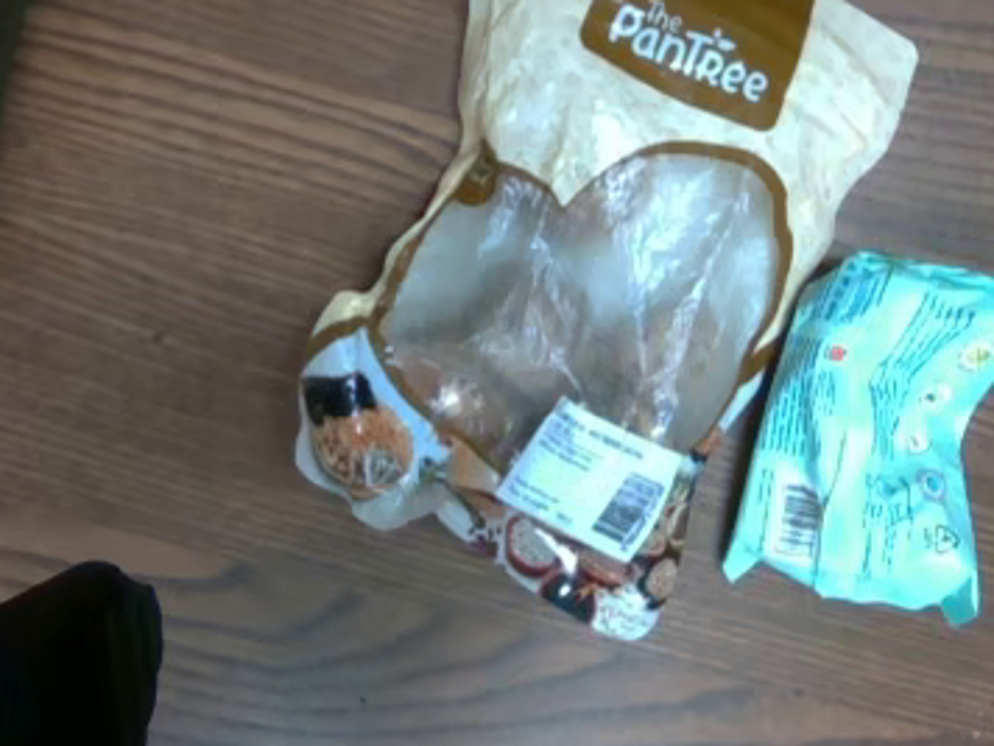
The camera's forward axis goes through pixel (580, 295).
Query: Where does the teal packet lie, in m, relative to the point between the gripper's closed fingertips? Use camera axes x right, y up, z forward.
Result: (0.107, 0.023, 0.191)
